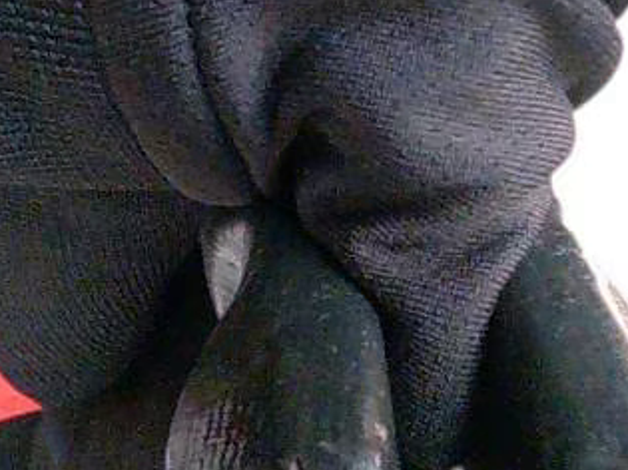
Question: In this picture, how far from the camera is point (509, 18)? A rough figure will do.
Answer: Close to 0.06 metres.

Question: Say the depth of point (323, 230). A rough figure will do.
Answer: That's 0.07 metres.

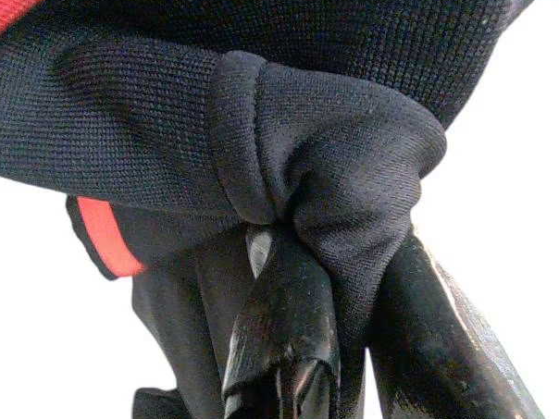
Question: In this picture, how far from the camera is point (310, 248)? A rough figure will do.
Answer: Close to 0.07 metres.

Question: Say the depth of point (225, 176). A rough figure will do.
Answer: That's 0.07 metres.

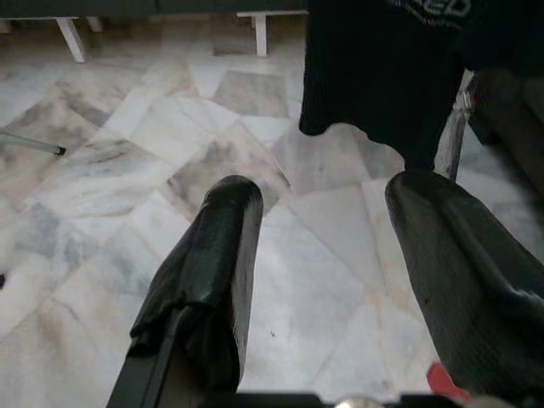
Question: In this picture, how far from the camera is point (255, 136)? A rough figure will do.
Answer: Close to 1.12 metres.

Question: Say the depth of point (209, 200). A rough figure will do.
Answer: That's 0.08 metres.

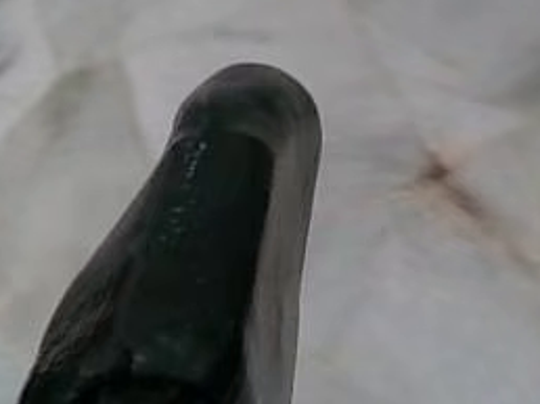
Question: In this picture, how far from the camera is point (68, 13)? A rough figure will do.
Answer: Close to 1.17 metres.

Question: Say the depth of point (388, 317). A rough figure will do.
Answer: That's 0.85 metres.

